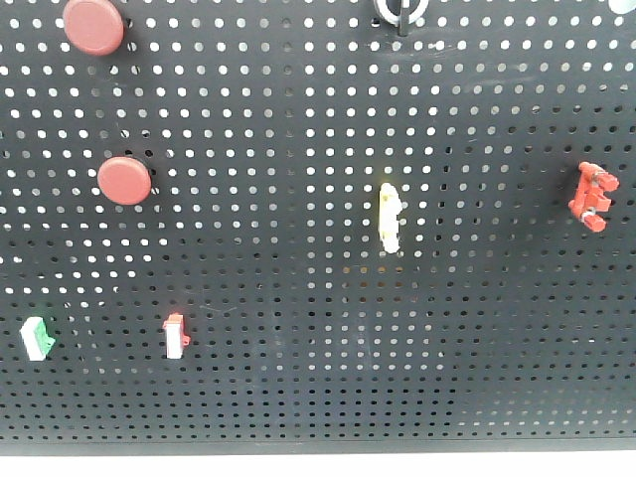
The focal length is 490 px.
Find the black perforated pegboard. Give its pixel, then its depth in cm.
(228, 227), 41.6 cm
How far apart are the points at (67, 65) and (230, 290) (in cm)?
22.1
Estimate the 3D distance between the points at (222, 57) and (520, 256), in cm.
30.3
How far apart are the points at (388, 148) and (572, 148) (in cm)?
14.9
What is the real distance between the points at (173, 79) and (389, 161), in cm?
17.6
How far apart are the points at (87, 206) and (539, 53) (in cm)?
37.4
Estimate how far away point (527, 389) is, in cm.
50.1
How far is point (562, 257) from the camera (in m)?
0.439
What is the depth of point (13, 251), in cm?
42.2
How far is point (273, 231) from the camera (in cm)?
42.1
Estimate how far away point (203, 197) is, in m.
0.403
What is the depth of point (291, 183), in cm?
40.2
